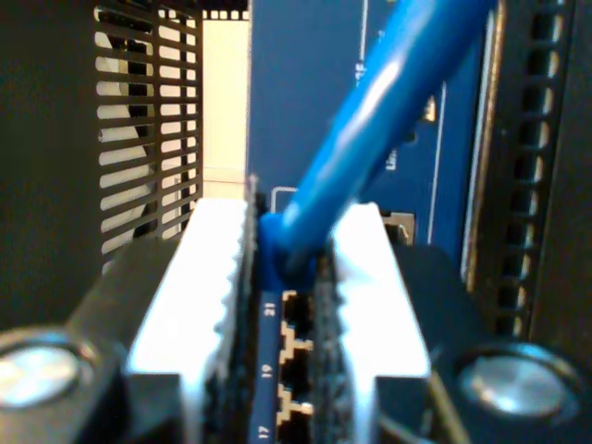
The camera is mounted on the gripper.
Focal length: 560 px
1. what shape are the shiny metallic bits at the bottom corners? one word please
round
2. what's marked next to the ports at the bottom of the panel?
white printed numbers
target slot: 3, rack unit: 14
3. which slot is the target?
the target is slot 3.
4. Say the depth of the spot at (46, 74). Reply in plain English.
316 millimetres from the camera.
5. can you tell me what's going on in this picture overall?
a gripper with two white and black fingers is holding a thick blue cable in front of a blue panel with a column of ports. there are dark metal parts on both sides, with vents on the left and a row of holes on the right.
